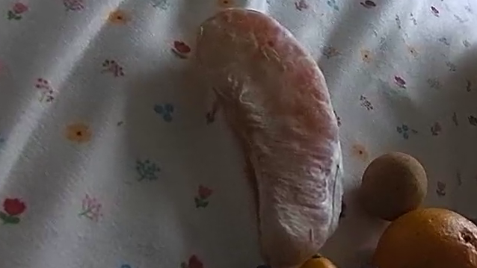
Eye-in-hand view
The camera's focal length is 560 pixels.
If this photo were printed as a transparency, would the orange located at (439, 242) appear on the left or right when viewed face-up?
right
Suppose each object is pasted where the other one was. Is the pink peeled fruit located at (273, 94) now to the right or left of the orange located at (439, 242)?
right
